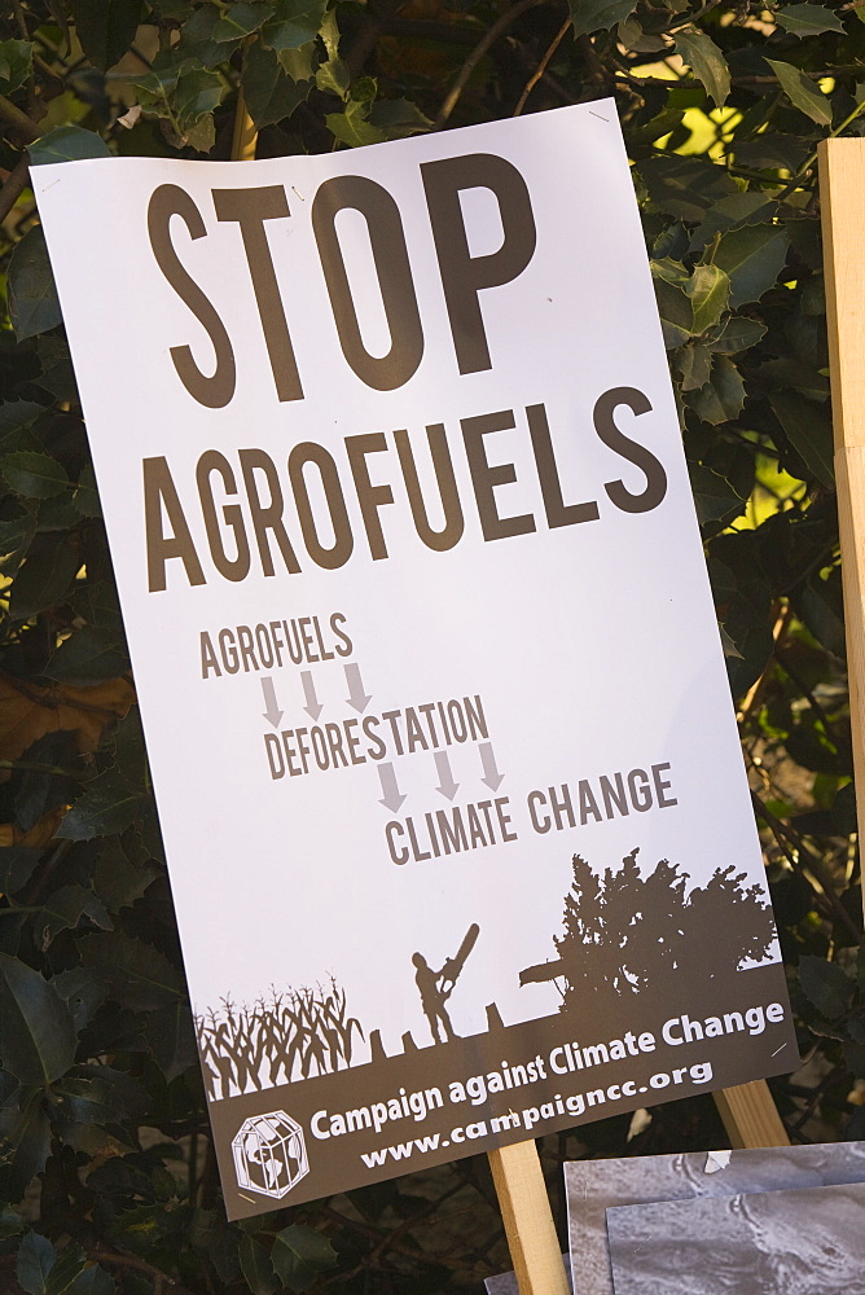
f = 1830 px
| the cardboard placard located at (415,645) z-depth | 1.35 metres. |
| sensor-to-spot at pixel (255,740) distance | 1.32 metres. |
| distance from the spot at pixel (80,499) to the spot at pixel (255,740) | 0.31 metres. |
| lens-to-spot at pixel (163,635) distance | 1.31 metres. |
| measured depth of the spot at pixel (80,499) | 1.50 metres. |
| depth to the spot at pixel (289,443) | 1.34 metres. |
